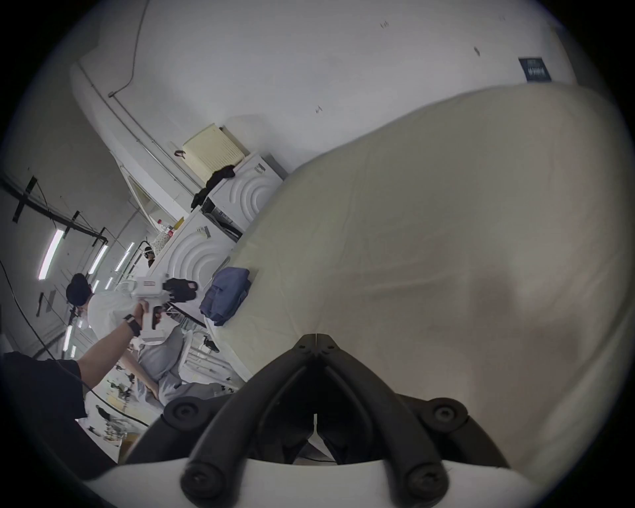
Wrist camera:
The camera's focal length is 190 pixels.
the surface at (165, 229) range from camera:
100 centimetres
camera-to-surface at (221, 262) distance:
111 centimetres
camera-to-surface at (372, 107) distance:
80 centimetres
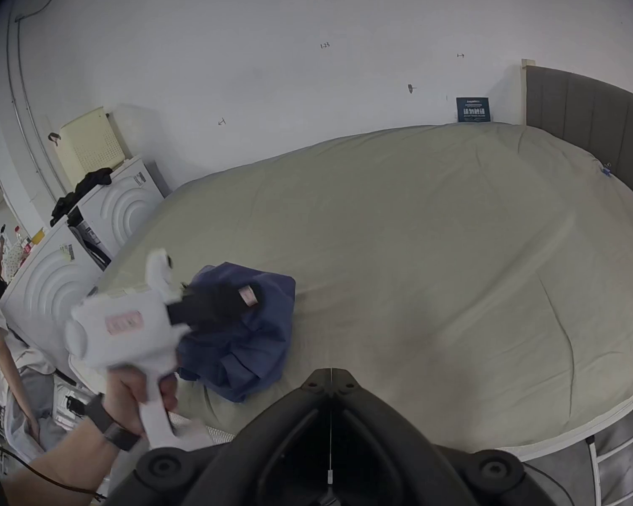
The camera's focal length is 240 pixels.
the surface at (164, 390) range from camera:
18 centimetres
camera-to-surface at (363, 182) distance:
61 centimetres
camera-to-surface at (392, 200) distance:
51 centimetres
